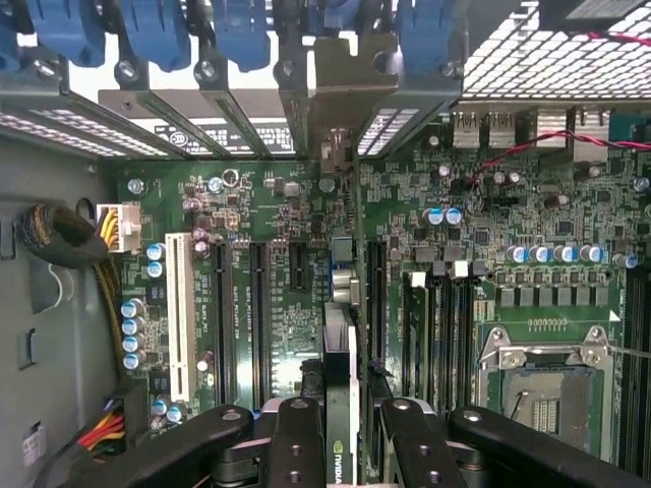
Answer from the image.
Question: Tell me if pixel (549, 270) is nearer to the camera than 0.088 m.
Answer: no

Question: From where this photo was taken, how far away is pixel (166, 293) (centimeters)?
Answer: about 20.8 cm

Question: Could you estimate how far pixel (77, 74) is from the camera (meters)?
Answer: about 0.101 m

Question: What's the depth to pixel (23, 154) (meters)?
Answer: about 0.151 m

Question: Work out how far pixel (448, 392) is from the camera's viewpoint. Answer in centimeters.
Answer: about 21.9 cm

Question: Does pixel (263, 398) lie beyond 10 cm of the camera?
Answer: yes

